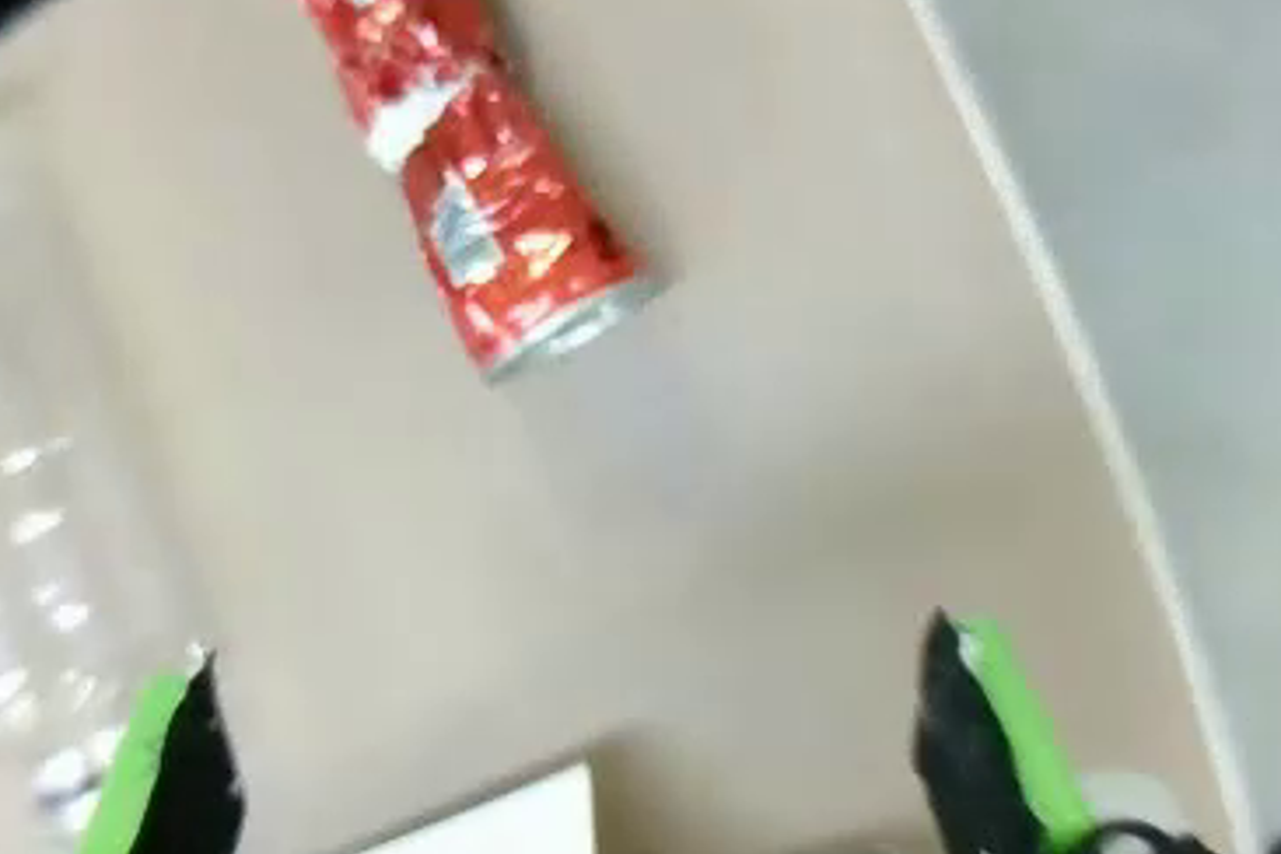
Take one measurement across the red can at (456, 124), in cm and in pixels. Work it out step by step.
True size ≈ 4.1 cm
Endpoints: (379, 163), (523, 91)
Size in pixels = √((523 - 379)² + (163 - 91)²) = 161 px
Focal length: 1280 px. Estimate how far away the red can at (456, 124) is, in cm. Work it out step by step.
Depth = focal length × true size / size in pixels = 1280 × 4.1 / 161 = 32.6 cm
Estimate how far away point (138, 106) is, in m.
0.393
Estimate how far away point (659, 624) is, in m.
0.348
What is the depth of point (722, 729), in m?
0.343
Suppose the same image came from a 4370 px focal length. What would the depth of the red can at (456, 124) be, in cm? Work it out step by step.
Depth = focal length × true size / size in pixels = 4370 × 4.1 / 161 = 111.3 cm
